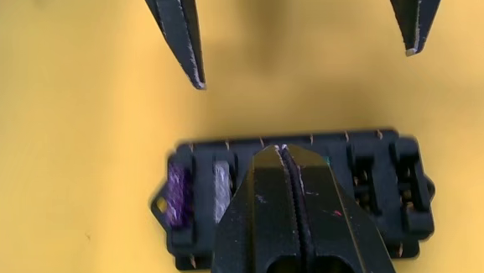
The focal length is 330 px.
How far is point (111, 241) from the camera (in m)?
0.13
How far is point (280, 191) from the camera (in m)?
0.07
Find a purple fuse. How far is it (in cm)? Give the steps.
Position in the image: (179, 209)
Endpoints: (177, 227), (180, 167)
Size in pixels = √((180 − 177)² + (227 − 167)²) = 60 px
True size ≈ 2.0 cm
Depth = focal length × true size ÷ size in pixels = 330 × 2.0 ÷ 60 = 11.0 cm
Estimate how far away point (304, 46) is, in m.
0.16
